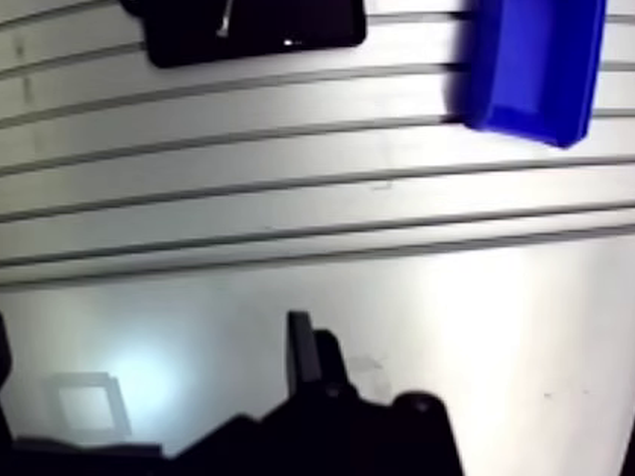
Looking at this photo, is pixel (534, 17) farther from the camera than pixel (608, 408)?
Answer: No
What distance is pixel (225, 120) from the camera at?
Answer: 21.1 inches
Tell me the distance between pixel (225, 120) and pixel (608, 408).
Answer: 22.3 inches
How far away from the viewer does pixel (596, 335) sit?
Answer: 24.1 inches
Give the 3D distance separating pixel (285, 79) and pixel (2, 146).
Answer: 11.7 inches
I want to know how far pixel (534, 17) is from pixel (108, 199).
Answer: 18.2 inches
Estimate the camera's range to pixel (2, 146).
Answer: 20.8 inches
